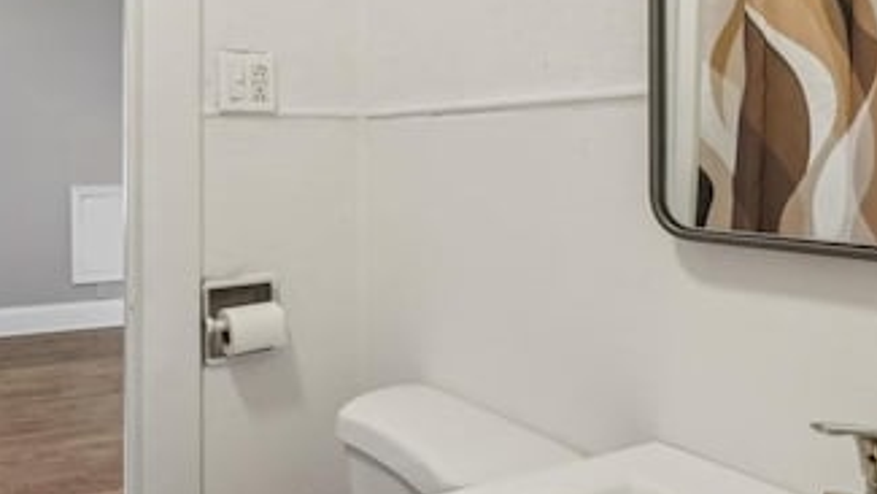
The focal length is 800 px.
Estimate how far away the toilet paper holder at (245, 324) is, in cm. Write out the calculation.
Opposite edges: (243, 277), (243, 356)
Real span ≈ 13.4 cm
Apparent span = 356 - 277 = 79 px
Depth = focal length * real span / apparent span = 800 * 13.4 / 79 = 135.7 cm
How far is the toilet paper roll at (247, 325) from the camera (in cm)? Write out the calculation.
Opposite edges: (216, 329), (286, 318)
Real span ≈ 11.9 cm
Apparent span = sqrt((286 - 216)^2 + (329 - 318)^2) = 71 px
Depth = focal length * real span / apparent span = 800 * 11.9 / 71 = 134.1 cm
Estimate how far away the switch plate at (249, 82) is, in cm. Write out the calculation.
Opposite edges: (246, 50), (246, 114)
Real span ≈ 11.1 cm
Apparent span = 114 - 50 = 64 px
Depth = focal length * real span / apparent span = 800 * 11.1 / 64 = 138.8 cm
